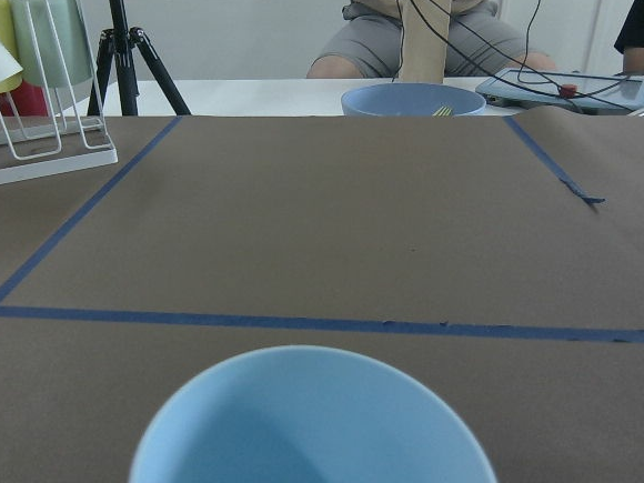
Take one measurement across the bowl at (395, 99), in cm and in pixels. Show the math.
Physical span ≈ 19.8 cm
Edges: (341, 99), (484, 99)
Span in the image = 484 - 341 = 143 px
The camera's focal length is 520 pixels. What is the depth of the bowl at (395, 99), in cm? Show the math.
Depth = focal length · physical span / span in the image = 520 · 19.8 / 143 = 72.0 cm
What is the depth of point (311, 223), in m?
0.39
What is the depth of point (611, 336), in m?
0.27
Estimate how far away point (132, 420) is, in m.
0.23
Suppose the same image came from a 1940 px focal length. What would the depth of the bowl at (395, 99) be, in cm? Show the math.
Depth = focal length · physical span / span in the image = 1940 · 19.8 / 143 = 268.6 cm
